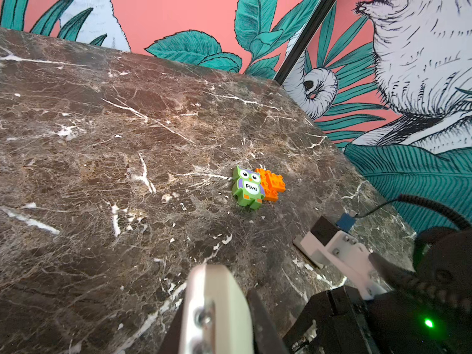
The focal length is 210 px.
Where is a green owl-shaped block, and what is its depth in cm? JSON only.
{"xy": [248, 191], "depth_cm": 34.9}
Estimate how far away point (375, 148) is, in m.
0.66
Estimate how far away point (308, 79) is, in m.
0.80
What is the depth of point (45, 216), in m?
0.22
